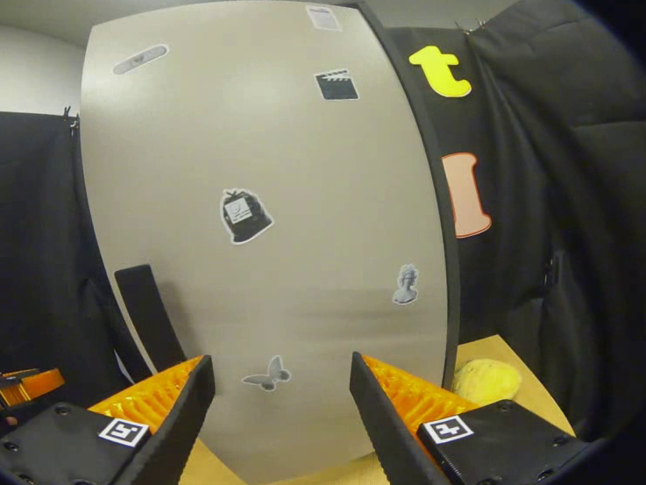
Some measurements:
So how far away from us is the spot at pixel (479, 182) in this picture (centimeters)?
About 78.9 centimetres.

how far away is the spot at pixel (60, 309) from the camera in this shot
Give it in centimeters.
That's 70.9 centimetres.

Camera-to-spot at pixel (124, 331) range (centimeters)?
Maybe 94.5 centimetres.

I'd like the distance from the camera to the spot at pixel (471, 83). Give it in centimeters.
Close to 73.4 centimetres.

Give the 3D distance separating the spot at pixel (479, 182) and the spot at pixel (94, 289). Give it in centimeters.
It's about 155.4 centimetres.

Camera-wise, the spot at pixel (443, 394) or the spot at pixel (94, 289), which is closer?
Going with the spot at pixel (443, 394).

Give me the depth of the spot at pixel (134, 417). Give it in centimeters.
About 6.6 centimetres.

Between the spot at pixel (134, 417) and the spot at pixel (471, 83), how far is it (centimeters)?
It comes to 114.3 centimetres.

